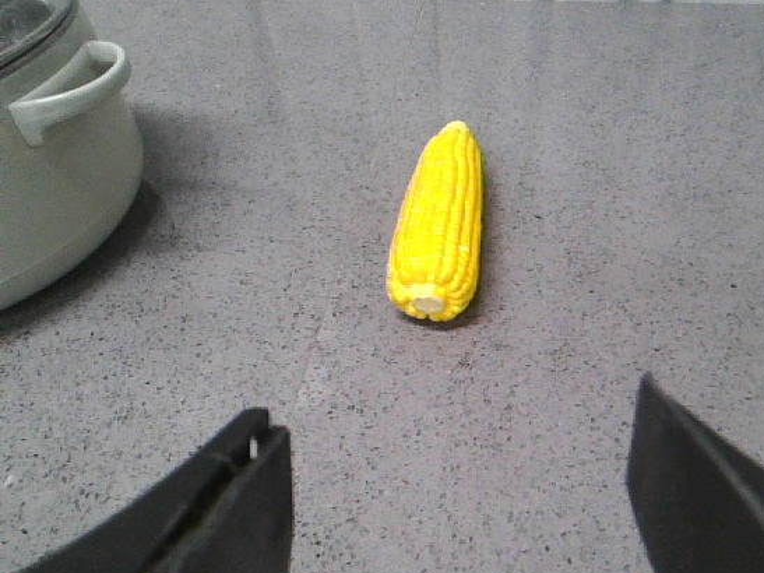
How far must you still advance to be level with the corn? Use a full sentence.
The forward distance from the fingertips along the gripper's axis to the corn is 10.1in.
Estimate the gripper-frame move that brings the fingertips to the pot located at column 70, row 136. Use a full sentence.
Relative to the gripper's fingertips, the pot is positioned 8.1in to the left, 0.2in up and 10.8in forward.
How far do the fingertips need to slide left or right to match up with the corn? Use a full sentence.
Measured left/right from the fingertips, the corn sits 0.3in to the left.
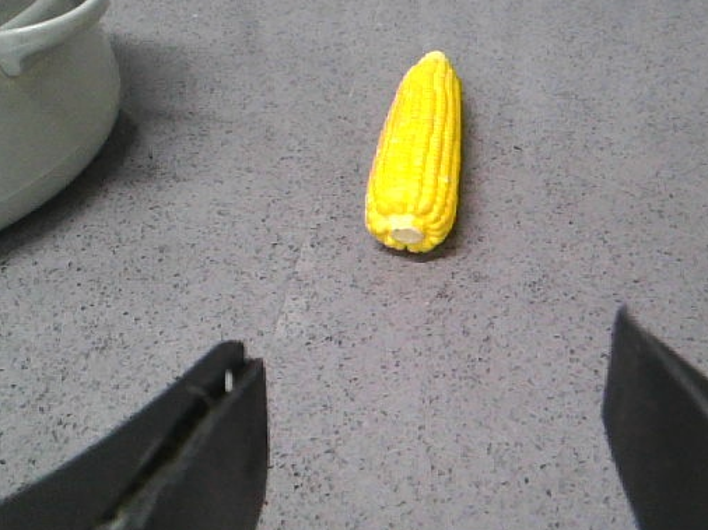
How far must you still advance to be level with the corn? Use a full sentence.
The forward distance from the fingertips along the gripper's axis to the corn is 10.1in.
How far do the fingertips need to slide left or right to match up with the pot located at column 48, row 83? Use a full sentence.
Measured left/right from the fingertips, the pot sits 8.1in to the left.
